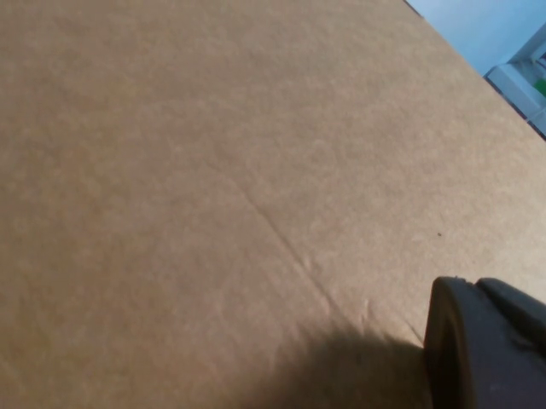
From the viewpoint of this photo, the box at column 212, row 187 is 13.0 centimeters away.
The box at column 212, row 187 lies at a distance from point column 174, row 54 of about 5.0 centimeters.
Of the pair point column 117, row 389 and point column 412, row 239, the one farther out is point column 412, row 239.
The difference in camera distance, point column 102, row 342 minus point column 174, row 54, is -5.7 centimeters.
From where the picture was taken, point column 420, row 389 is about 11.5 centimeters away.
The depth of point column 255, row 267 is 12.0 centimeters.
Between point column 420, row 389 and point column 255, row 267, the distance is 4.5 centimeters.
